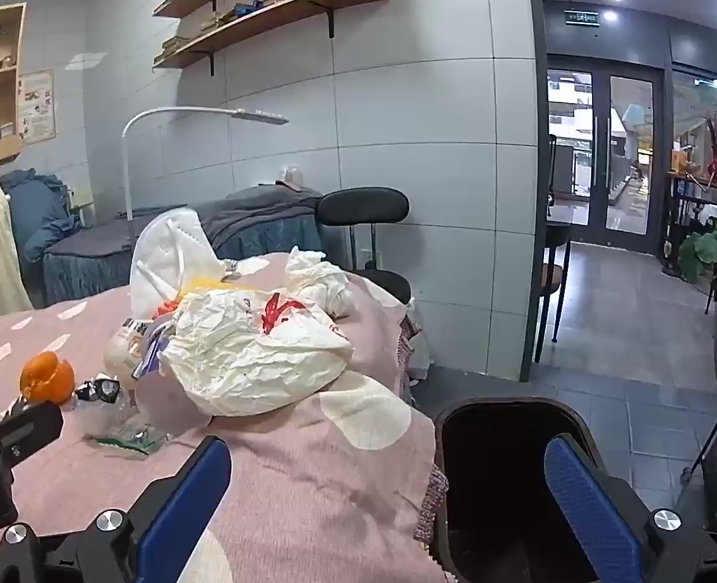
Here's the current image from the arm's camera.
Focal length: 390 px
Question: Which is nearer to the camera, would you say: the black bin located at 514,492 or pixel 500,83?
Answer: black bin located at 514,492

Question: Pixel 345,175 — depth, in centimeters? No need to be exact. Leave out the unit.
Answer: 146

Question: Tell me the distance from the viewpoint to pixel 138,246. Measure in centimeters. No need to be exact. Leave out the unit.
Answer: 35

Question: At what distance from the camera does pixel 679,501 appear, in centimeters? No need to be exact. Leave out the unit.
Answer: 71

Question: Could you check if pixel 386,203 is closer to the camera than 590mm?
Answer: no

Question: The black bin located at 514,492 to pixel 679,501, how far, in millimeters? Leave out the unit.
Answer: 730

